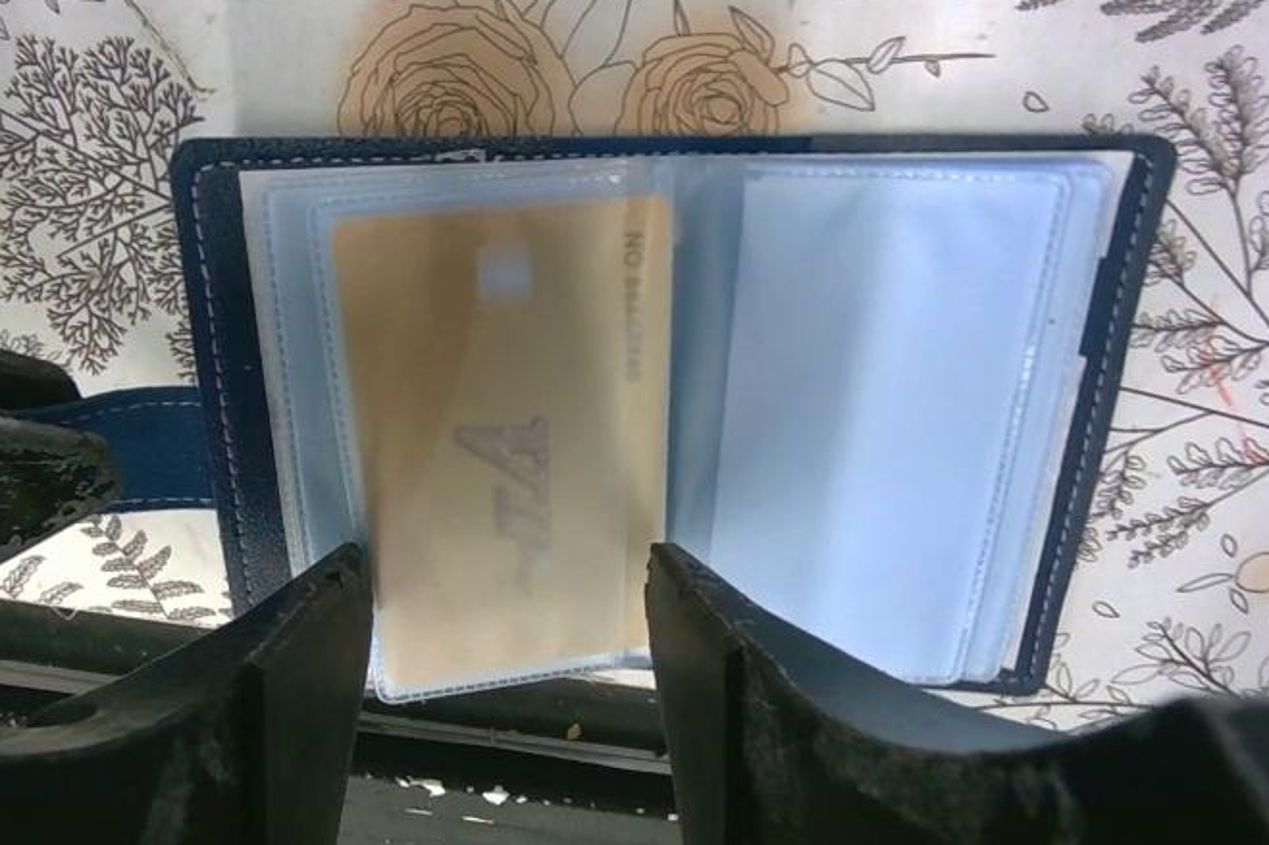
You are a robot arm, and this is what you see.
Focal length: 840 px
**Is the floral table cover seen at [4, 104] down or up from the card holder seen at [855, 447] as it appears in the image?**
up

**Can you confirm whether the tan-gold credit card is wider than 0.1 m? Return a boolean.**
false

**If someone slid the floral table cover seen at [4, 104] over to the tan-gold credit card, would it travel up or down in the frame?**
down

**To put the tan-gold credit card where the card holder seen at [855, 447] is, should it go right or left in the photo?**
right

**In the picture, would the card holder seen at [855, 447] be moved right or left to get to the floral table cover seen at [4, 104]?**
left

